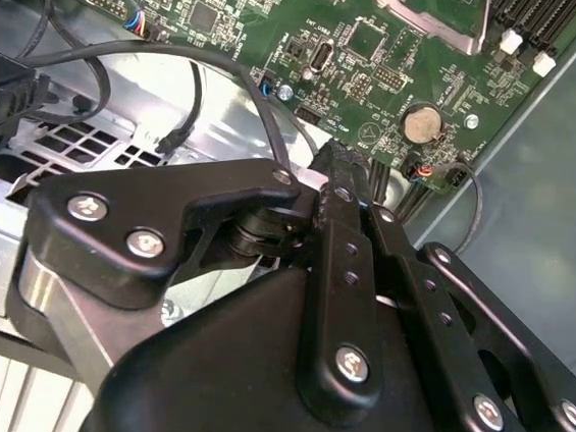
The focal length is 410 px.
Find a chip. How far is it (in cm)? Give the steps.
Position in the image: (203, 17)
Edge pixels: (198, 30), (208, 6)
Apparent span = √((208 − 198)² + (30 − 6)²) = 26 px
Physical span ≈ 1.2 cm
Distance = focal length × physical span / apparent span = 410 × 1.2 / 26 = 18.9 cm
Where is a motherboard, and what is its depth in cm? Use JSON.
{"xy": [407, 51], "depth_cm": 20.1}
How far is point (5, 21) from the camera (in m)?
0.205
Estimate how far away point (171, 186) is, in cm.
8.7
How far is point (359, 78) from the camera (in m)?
0.208
